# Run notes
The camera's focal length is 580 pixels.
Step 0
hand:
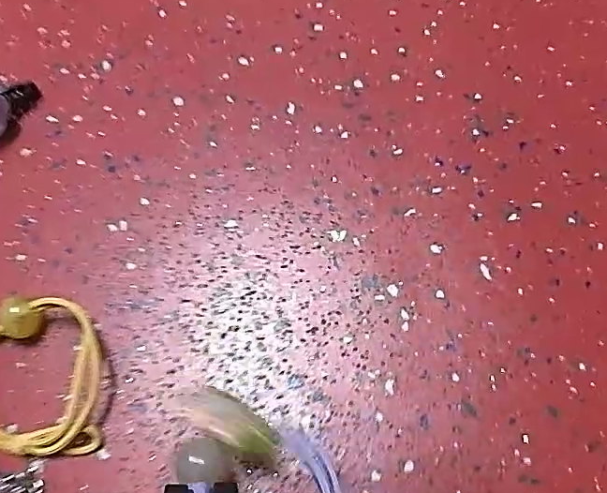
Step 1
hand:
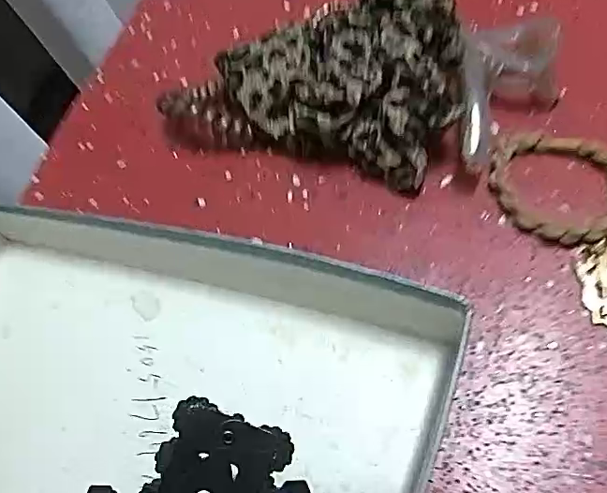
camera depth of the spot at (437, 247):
21 cm
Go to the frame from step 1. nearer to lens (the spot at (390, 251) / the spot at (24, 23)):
The spot at (390, 251)
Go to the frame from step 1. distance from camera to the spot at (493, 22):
26 cm
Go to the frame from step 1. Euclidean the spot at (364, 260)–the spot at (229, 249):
5 cm
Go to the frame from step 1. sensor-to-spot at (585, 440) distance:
17 cm
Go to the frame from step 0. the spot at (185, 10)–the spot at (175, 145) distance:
7 cm
